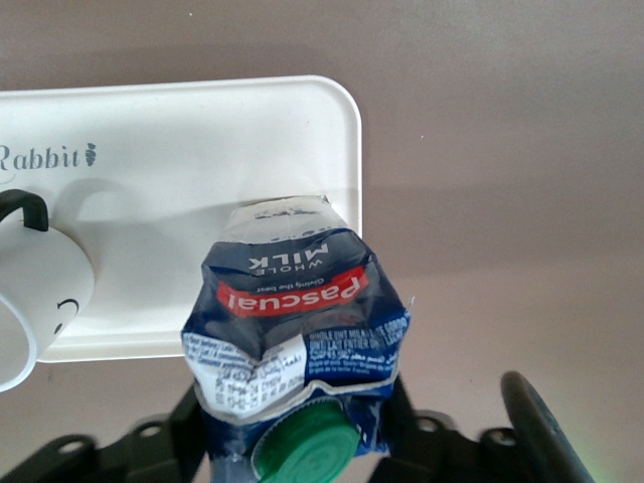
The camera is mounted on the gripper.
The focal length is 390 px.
**Question:** Give a pixel on the milk, and its distance along the optical axis in centimeters.
**Answer:** column 296, row 332, 12 cm

**Question:** Compute the norm of the vector from the point at column 122, row 270 to the point at column 328, row 444. [centimeters] A rough figure will do.
**Answer:** 26

**Question:** which of the point at column 201, row 383 and the point at column 456, row 59 does the camera see from farther away
**Answer:** point at column 456, row 59

